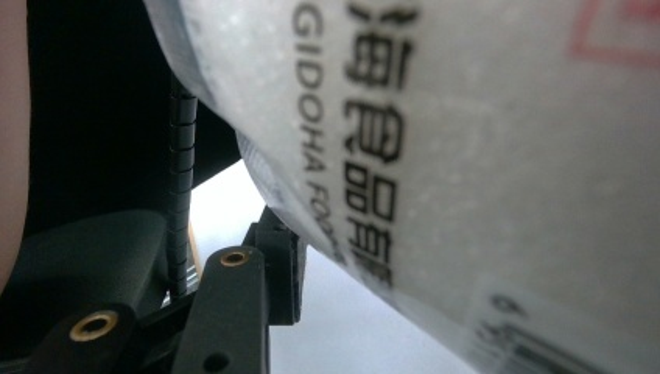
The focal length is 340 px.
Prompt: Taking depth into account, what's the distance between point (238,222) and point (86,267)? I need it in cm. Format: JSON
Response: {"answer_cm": 14.5}

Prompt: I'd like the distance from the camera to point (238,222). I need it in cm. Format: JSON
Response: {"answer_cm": 31.0}

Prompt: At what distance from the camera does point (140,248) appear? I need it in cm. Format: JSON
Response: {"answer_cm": 18.8}

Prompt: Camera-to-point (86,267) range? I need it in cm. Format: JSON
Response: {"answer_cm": 17.1}

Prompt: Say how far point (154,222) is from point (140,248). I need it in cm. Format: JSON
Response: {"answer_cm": 2.3}

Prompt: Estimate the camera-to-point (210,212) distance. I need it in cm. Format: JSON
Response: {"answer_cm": 33.4}

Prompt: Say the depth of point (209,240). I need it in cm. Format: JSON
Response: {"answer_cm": 30.8}

